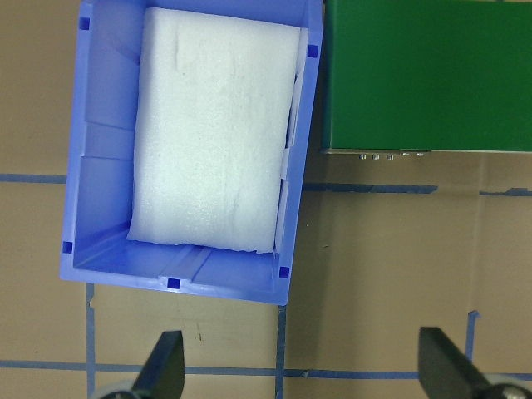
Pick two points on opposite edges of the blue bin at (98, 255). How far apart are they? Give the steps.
Actual size ~ 20.0 cm
Edges: (71, 133), (305, 152)
Size in pixels = sqrt((305 - 71)**2 + (152 - 133)**2) = 235 px
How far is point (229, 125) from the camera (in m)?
0.43
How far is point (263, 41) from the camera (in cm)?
42.3
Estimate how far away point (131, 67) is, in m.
0.41
